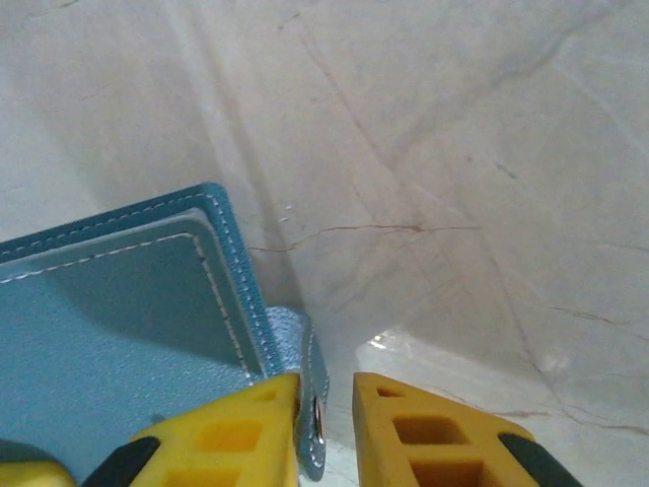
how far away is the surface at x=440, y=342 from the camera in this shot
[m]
0.103

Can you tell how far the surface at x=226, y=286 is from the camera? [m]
0.106

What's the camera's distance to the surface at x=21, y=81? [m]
0.144

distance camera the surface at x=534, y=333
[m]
0.092

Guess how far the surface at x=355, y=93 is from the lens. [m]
0.093

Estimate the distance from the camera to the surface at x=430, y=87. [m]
0.086

